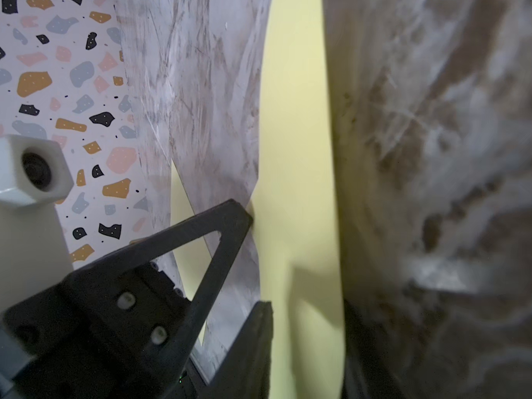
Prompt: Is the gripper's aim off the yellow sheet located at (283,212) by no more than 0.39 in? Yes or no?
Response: No.

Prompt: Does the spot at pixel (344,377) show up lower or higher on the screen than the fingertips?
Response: In the photo, the spot at pixel (344,377) appears lower than the fingertips.

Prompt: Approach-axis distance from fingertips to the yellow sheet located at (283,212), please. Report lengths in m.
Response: The approach depth from the fingertips to the yellow sheet located at (283,212) is about 0.033 m.

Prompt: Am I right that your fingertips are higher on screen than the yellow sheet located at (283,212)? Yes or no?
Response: No.

